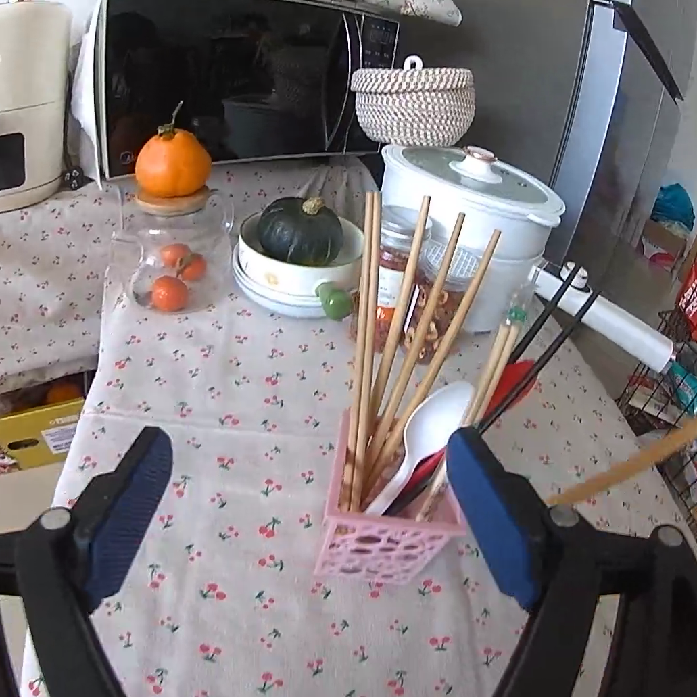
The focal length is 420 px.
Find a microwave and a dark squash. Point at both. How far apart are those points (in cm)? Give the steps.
Microwave: at (259, 65), depth ≈ 47.5 cm
Dark squash: at (297, 229), depth ≈ 44.3 cm
Gap in the image plane ≈ 24.7 cm
Depth gap = 47.5 - 44.3 = 3.2 cm
Total distance = √(gap in the image plane² + depth gap²) = √(24.7² + 3.2²) = 24.9 cm
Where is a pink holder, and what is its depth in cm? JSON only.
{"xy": [361, 547], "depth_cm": 21.6}
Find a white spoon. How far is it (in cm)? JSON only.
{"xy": [440, 412], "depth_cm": 22.5}
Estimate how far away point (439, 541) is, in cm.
20.1
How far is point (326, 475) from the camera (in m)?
0.318
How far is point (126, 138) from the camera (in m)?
0.439
